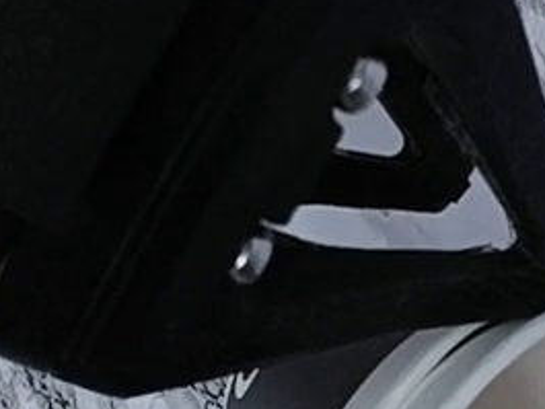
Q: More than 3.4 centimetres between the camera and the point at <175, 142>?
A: Yes.
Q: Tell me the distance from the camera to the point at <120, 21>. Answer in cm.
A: Approximately 5.3 centimetres.
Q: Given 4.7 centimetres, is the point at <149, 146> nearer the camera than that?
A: No.
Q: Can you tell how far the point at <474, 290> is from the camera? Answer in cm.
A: The point at <474, 290> sits about 9.7 centimetres away.
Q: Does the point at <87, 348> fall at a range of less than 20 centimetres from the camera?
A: Yes.
